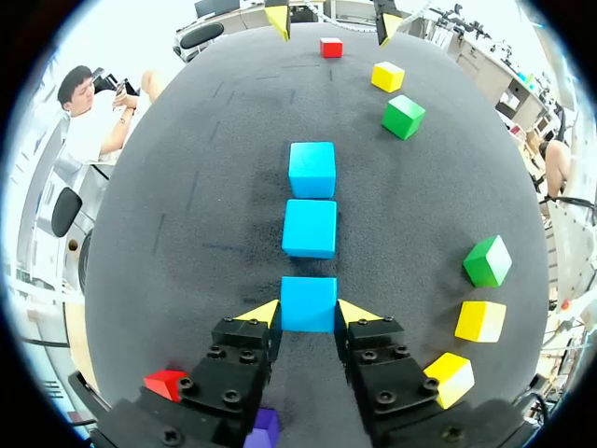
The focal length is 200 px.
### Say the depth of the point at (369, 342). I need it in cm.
About 6.5 cm.

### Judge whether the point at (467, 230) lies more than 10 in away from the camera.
No.

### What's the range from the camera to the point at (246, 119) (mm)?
Close to 183 mm.

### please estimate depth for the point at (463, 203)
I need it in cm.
It's roughly 14.1 cm from the lens.

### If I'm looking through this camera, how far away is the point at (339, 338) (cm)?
About 8.5 cm from the camera.

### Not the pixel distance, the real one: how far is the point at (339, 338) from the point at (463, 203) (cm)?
Somewhere around 16.1 cm.

